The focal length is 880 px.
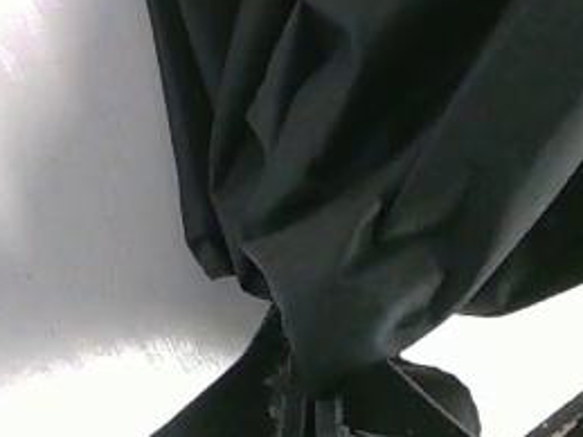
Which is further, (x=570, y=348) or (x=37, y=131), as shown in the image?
(x=570, y=348)

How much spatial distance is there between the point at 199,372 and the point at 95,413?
19mm

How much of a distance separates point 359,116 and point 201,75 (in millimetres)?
25

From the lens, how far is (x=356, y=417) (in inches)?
3.72

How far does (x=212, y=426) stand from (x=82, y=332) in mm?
59

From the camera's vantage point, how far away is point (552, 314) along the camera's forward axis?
0.667 ft

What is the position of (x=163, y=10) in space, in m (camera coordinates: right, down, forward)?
(-0.018, -0.030, 0.125)

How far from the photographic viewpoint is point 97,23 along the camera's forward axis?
12.4cm

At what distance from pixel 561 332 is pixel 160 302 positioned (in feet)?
0.35

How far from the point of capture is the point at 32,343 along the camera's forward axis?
13.9 centimetres

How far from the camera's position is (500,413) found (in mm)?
207

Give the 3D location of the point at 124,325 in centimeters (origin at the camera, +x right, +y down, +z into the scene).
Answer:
(-2.7, 1.7, 14.6)

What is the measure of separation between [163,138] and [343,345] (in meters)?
0.05

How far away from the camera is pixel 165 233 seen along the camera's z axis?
0.471ft

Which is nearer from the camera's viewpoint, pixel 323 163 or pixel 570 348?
pixel 323 163

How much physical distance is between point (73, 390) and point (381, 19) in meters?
0.08

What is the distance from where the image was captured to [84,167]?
0.13 m

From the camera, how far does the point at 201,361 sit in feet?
0.51

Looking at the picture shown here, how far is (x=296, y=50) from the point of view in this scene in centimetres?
12.5

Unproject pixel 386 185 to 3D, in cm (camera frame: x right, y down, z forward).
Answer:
(1.3, -0.5, 12.1)
